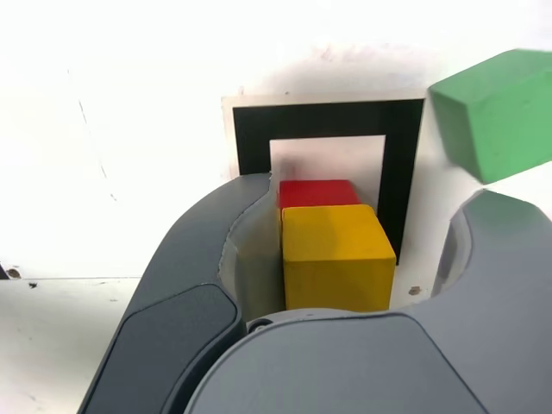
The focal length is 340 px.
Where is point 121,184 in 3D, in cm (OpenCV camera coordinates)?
(-8.8, -1.4, 19.4)

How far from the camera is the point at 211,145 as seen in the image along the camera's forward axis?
0.182 metres

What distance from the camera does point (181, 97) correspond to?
17.0cm

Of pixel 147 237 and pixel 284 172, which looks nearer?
pixel 284 172

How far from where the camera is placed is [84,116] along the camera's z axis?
0.575 ft

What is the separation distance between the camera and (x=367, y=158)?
18.4 cm

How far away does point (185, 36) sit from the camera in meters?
0.156

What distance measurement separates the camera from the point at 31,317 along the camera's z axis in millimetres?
250

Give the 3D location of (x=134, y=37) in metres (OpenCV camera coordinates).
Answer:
(-0.065, -0.080, 0.157)

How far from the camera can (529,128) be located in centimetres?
13.4

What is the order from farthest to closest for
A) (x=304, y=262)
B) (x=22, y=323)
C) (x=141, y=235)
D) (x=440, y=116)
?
(x=22, y=323), (x=141, y=235), (x=440, y=116), (x=304, y=262)

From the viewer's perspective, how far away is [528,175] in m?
0.187

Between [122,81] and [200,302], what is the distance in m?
0.140

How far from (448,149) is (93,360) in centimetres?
30.0

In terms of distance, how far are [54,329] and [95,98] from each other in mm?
189

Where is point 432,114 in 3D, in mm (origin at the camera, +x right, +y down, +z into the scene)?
(82, -48, 172)

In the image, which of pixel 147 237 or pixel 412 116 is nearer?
pixel 412 116

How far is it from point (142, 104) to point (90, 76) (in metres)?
0.028

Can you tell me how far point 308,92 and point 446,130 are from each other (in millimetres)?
71

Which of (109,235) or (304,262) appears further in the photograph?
(109,235)

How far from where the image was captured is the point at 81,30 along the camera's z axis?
6.13 inches

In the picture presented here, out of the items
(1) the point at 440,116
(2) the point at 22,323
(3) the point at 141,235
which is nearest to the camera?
(1) the point at 440,116

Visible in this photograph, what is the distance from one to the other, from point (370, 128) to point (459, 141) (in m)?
0.042
